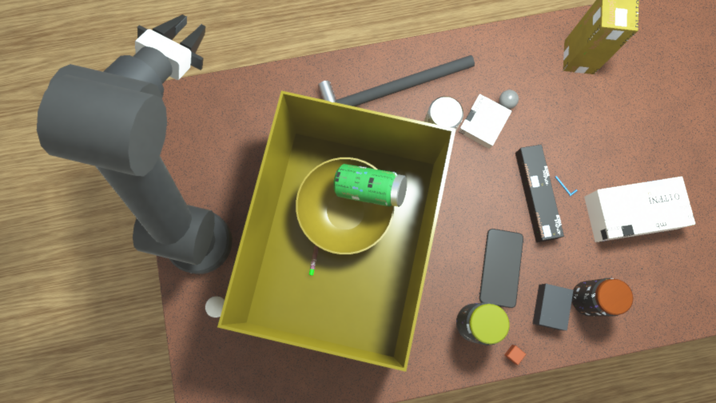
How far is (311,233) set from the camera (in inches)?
42.72

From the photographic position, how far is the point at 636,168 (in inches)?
45.81

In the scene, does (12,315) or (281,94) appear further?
(12,315)

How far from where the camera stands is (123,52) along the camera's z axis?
1943 millimetres

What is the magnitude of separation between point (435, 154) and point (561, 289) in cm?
34.9

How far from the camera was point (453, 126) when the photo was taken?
1.05 meters

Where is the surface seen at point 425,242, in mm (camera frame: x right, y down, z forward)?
(116, 71, 970)

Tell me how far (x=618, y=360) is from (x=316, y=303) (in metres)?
1.15

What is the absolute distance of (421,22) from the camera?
6.480ft

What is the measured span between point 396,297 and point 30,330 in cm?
129.4

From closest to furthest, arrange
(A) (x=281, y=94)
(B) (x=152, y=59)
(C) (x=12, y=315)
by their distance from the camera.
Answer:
(B) (x=152, y=59), (A) (x=281, y=94), (C) (x=12, y=315)

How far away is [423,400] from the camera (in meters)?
1.73

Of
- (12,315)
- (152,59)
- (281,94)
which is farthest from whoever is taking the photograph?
(12,315)

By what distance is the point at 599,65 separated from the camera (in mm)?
1158

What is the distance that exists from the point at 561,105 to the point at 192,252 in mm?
799

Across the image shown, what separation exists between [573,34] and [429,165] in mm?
401

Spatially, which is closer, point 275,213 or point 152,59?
point 152,59

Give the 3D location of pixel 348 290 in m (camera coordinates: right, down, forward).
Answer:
(-0.020, 0.174, 1.107)

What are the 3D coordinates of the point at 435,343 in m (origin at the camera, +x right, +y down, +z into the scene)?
(0.149, 0.274, 1.092)

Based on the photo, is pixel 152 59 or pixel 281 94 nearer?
pixel 152 59

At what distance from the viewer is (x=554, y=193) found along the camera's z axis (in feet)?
3.78

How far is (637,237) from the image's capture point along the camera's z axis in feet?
3.73

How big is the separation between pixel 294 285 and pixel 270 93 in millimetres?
405
